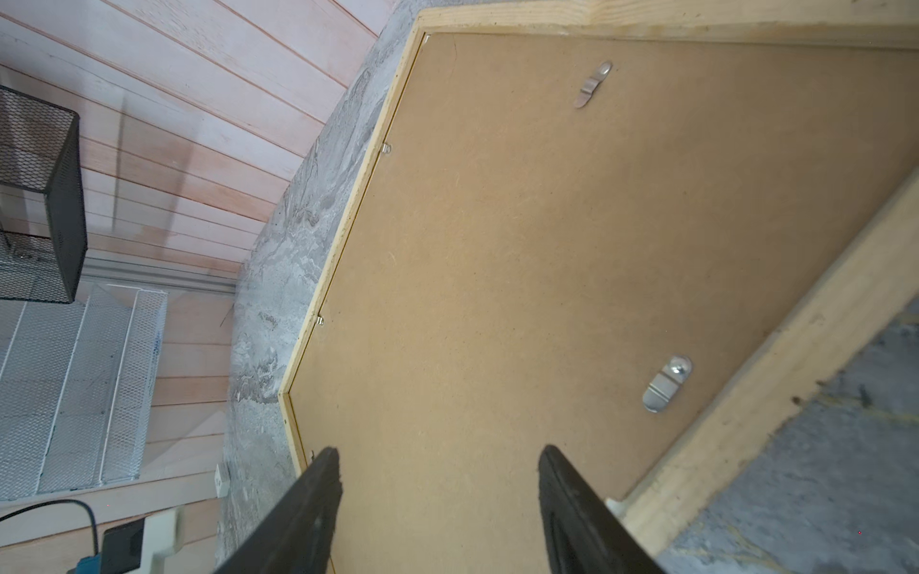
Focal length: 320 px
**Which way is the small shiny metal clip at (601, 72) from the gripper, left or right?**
right

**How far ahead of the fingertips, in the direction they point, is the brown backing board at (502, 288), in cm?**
10.8 cm

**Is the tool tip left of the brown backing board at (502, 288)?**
yes

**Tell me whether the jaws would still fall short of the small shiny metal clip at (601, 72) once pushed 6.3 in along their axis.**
no

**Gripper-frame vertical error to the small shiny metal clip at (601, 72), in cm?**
up by 10.3 cm

